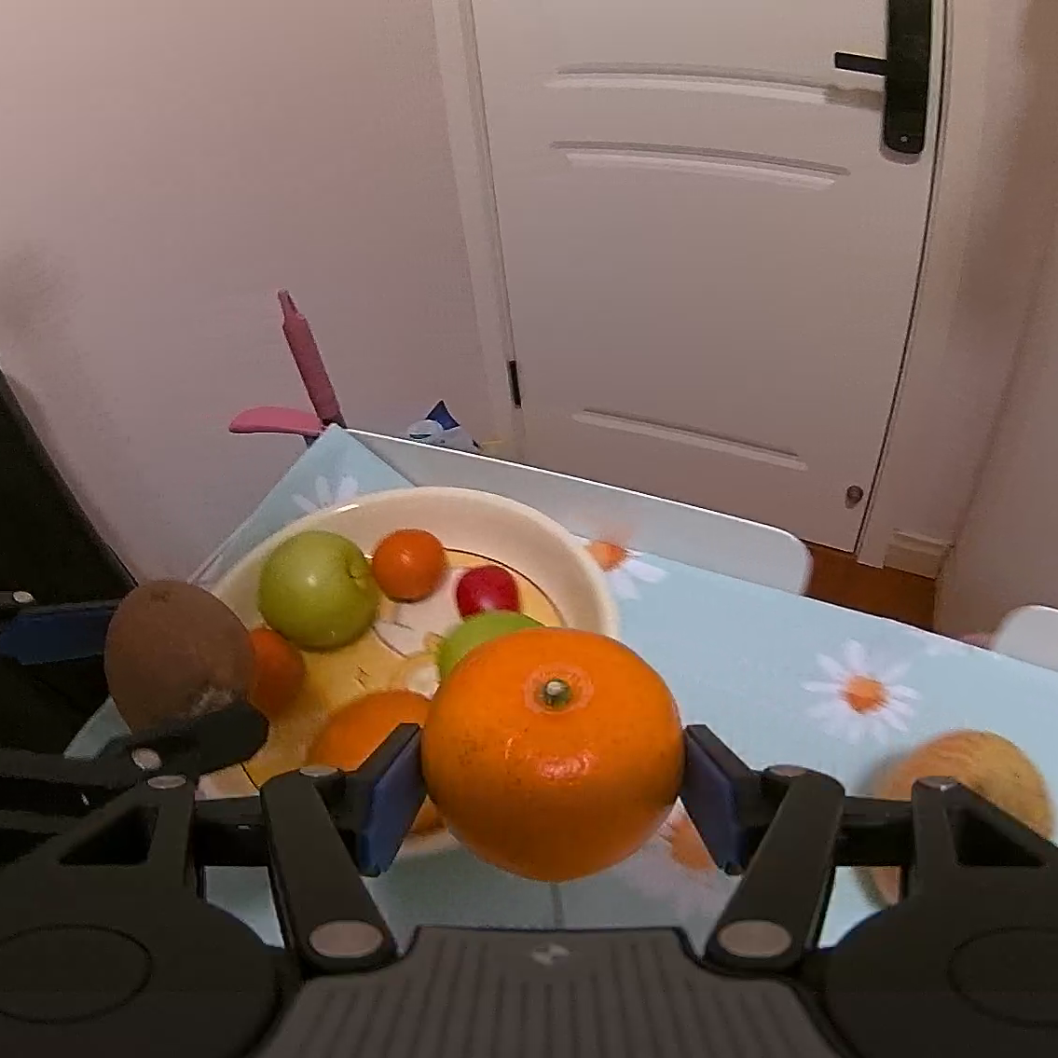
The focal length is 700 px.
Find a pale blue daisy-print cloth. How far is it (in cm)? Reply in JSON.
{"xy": [748, 658], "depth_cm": 30.7}
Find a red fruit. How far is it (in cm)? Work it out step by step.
Position in the image: (488, 586)
Endpoints: (454, 594), (517, 586)
Size in the image = sqrt((517 - 454)^2 + (594 - 586)^2) = 64 px
Real size: about 2.9 cm
Depth = focal length * real size / size in the image = 700 * 2.9 / 64 = 31.7 cm
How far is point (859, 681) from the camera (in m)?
0.291
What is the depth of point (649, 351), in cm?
124.5
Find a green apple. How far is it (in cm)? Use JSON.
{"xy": [317, 591], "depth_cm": 29.5}
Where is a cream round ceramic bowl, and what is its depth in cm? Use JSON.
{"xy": [478, 523], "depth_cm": 34.8}
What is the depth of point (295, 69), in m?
0.725
